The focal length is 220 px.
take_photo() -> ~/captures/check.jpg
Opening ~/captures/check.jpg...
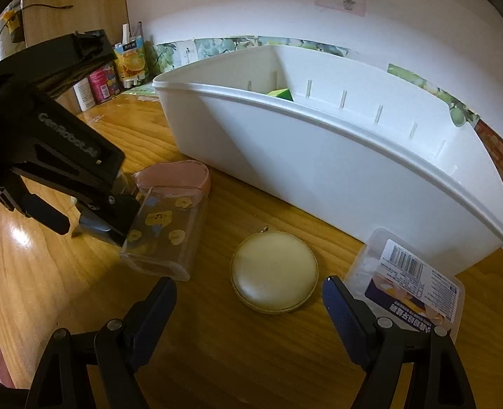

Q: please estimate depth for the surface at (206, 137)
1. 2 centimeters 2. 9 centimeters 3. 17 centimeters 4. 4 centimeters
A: 3
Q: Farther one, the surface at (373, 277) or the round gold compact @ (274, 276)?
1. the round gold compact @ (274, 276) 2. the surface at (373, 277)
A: 1
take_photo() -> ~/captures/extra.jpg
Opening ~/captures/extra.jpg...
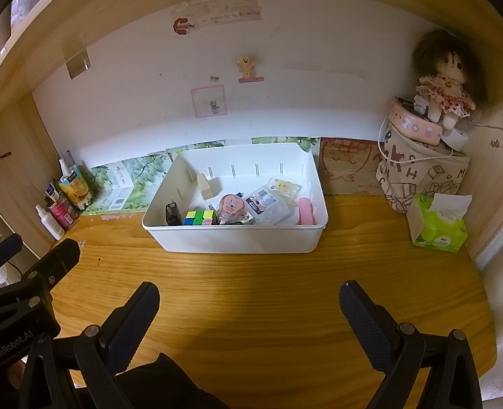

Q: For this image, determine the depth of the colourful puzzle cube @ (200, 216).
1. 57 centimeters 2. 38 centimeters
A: 2
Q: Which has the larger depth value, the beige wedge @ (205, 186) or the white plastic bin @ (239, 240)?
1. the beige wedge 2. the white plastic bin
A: 1
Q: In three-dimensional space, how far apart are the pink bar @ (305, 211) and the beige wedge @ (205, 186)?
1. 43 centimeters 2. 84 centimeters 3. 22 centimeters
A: 3
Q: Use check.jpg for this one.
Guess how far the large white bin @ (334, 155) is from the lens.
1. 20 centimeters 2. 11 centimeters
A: 2
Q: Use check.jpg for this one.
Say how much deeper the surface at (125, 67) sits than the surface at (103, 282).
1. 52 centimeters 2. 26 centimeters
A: 2
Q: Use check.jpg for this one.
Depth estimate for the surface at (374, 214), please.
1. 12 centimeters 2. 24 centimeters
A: 1
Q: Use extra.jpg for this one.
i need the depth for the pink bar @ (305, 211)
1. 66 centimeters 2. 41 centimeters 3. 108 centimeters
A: 2
